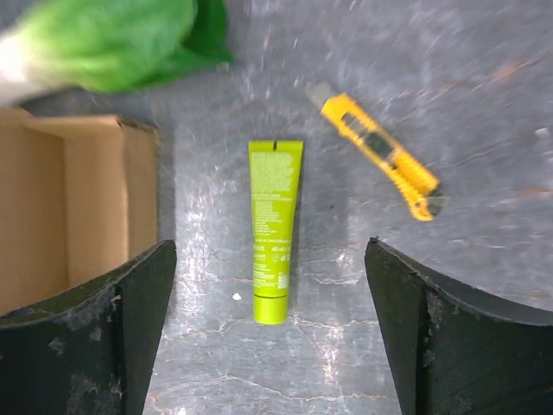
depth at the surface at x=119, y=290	3.8 in
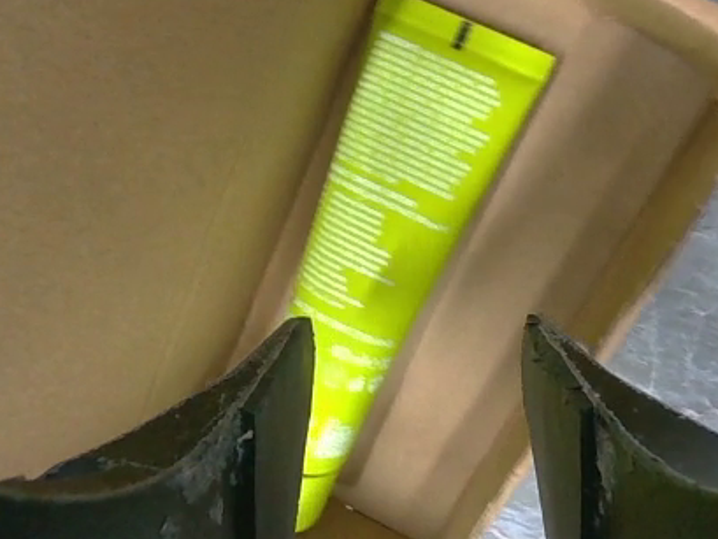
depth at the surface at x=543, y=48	6.6 in
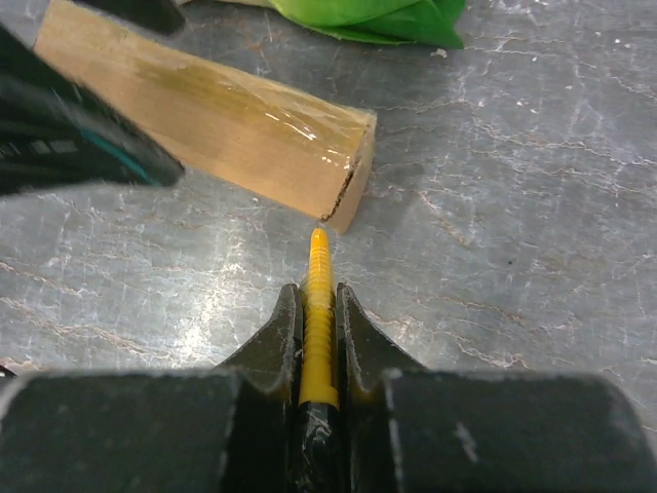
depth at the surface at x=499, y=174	10.7 in
